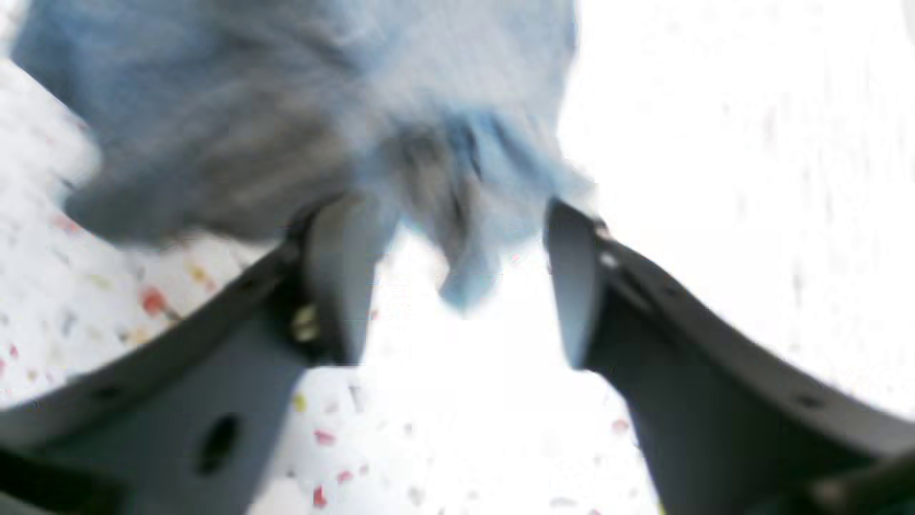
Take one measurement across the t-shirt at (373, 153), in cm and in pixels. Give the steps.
Actual span ≈ 28.0 cm
Endpoints: (101, 153), (560, 153)
Span in the image = 560 - 101 = 459 px
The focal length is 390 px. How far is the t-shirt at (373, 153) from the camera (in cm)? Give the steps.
Depth = focal length * actual span / span in the image = 390 * 28.0 / 459 = 23.8 cm
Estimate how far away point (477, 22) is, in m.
0.26
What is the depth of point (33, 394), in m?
0.22
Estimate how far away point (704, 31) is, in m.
0.28
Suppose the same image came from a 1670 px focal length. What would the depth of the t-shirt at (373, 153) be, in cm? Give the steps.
Depth = focal length * actual span / span in the image = 1670 * 28.0 / 459 = 101.9 cm
